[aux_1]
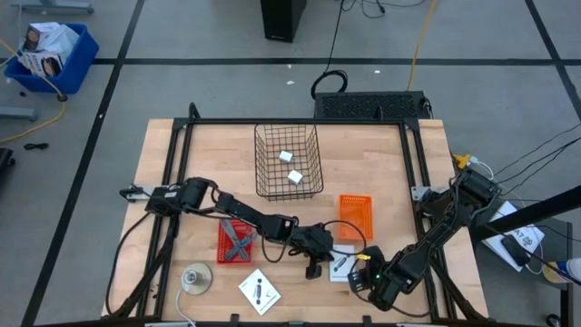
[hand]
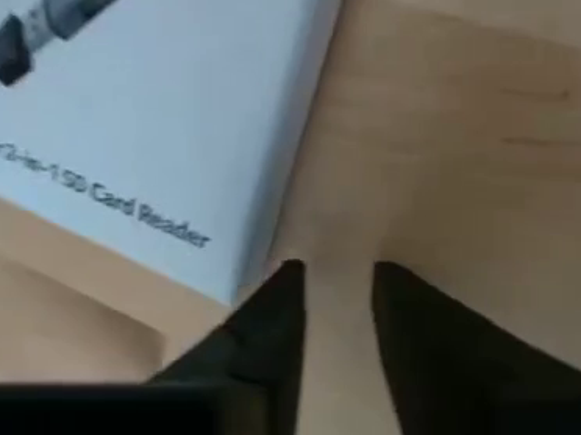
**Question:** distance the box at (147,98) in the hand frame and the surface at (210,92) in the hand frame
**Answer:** About 14 millimeters

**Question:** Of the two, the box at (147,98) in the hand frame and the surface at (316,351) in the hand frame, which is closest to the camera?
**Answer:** The box at (147,98) in the hand frame

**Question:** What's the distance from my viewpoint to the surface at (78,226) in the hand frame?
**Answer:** About 117 millimeters

